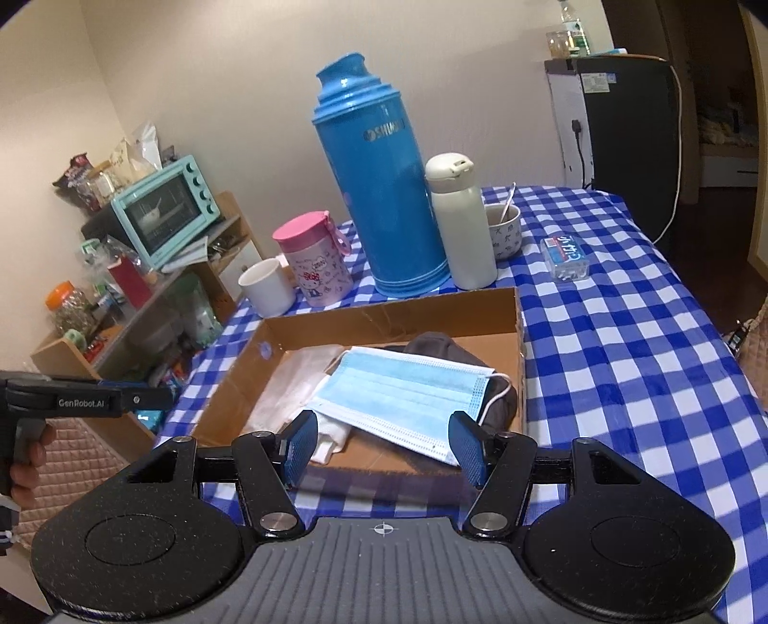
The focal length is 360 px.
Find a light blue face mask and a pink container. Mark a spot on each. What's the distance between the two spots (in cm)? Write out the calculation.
Light blue face mask: at (398, 397), depth: about 34.2 cm
Pink container: at (313, 246), depth: about 52.9 cm
Gap across the image: about 22.9 cm
Depth gap = 52.9 - 34.2 = 18.7 cm
Straight-line distance = sqrt(gap across the image^2 + depth gap^2) = sqrt(22.9^2 + 18.7^2) = 29.6 cm
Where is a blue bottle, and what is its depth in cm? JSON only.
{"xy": [361, 122], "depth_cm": 38.4}
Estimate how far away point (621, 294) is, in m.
0.387
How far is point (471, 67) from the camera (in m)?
0.860
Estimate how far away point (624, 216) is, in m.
0.526
